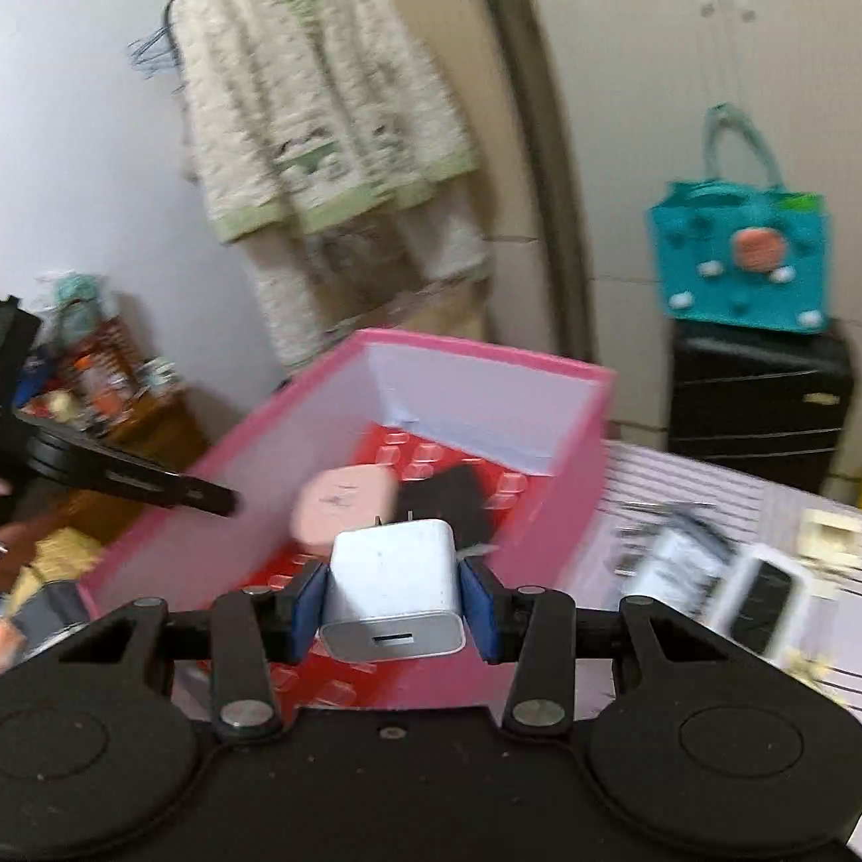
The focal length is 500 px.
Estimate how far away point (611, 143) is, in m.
0.704
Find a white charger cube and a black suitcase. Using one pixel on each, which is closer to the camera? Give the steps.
White charger cube: pixel (392, 600), depth ≈ 12.1 cm
Black suitcase: pixel (760, 402), depth ≈ 63.4 cm
Comparison: 12.1 < 63.4
Closer to the camera: white charger cube
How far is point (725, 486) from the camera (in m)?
0.309
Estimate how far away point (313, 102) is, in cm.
73.2
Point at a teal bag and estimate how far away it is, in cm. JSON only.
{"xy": [742, 255], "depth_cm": 53.6}
